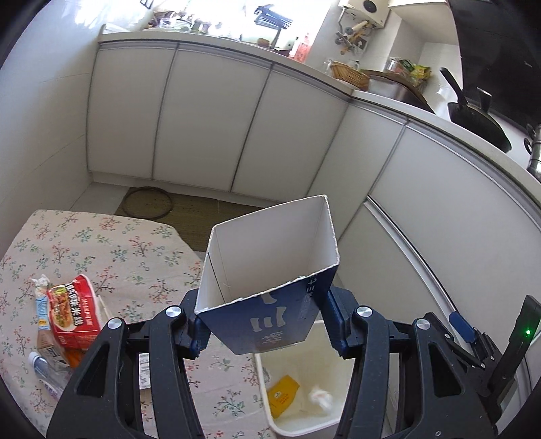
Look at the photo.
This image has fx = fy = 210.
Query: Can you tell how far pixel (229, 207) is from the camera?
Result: 106.3 cm
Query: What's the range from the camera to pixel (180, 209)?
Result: 91.7 cm
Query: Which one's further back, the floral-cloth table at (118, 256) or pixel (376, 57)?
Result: pixel (376, 57)
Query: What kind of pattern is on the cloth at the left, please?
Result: Floral
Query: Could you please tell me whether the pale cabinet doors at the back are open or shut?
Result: They are shut
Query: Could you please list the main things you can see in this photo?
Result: There is a black gripper holding a dark-sided box, a covered table with a red packet on it, a white bin, pale cabinets and some black pans.
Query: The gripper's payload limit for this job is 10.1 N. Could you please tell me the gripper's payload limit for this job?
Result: The gripper's payload limit for this job is 10.1 N.
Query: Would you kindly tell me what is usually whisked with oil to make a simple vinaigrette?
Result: Vinegar
